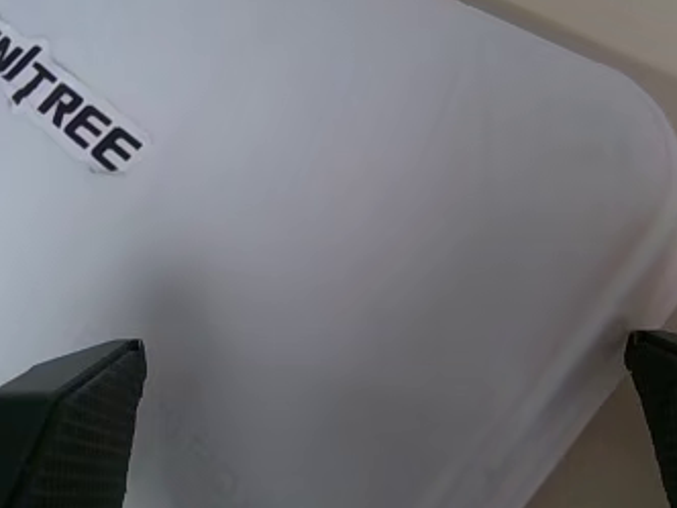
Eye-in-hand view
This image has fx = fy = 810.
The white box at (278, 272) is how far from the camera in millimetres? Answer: 105
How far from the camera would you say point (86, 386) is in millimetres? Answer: 81
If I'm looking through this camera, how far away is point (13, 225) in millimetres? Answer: 134
